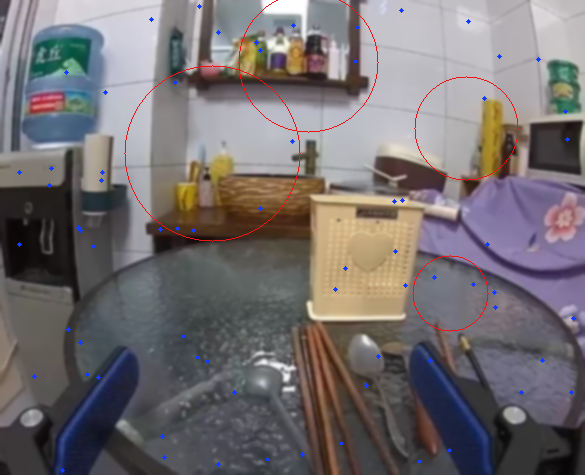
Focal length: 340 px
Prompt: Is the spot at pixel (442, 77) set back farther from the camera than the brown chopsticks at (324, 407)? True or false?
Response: true

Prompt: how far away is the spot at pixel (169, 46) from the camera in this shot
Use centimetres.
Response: 105.6

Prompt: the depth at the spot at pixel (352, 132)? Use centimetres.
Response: 142.8

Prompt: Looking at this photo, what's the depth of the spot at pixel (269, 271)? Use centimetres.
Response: 62.1

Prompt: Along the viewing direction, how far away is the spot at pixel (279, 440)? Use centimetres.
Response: 22.4

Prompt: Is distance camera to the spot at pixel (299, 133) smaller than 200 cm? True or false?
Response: true

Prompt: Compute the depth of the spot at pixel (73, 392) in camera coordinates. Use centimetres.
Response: 7.3

